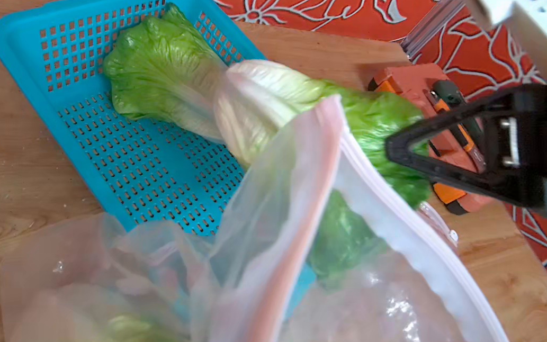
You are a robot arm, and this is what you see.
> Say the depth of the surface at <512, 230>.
About 28.0 in.
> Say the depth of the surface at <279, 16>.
About 26.6 in.
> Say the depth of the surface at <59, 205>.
About 13.6 in.
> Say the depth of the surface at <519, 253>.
About 26.9 in.
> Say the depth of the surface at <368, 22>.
About 31.3 in.
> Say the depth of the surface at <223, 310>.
About 3.5 in.
